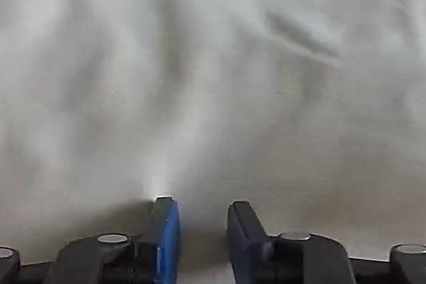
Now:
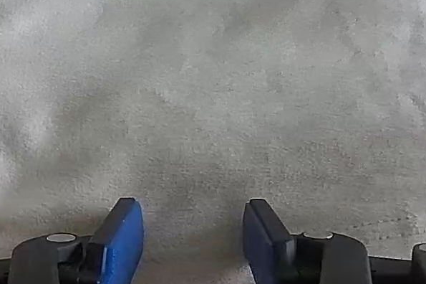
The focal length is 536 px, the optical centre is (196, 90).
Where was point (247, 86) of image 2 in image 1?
out of view
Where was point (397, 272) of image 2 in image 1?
on the gripper
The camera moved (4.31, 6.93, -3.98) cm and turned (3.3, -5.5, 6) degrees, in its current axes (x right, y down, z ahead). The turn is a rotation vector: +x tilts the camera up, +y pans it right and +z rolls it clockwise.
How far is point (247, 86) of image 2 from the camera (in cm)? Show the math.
Same point in image 1: out of view, so can't triangulate
Estimated depth ~ 18.6 cm
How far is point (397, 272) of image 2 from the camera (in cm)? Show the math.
Same point in image 1: it moves with the camera, so can't triangulate
Estimated depth ~ 9.1 cm
